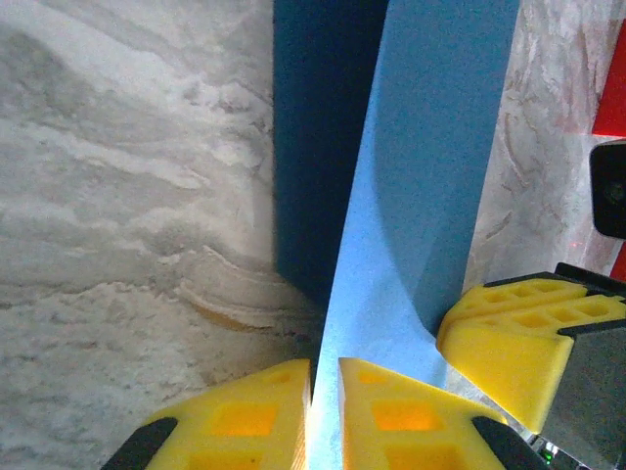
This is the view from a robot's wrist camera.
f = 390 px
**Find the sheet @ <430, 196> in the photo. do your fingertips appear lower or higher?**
lower

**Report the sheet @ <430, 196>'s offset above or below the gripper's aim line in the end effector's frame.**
3.1 centimetres up

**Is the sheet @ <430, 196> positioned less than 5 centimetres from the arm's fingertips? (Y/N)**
N

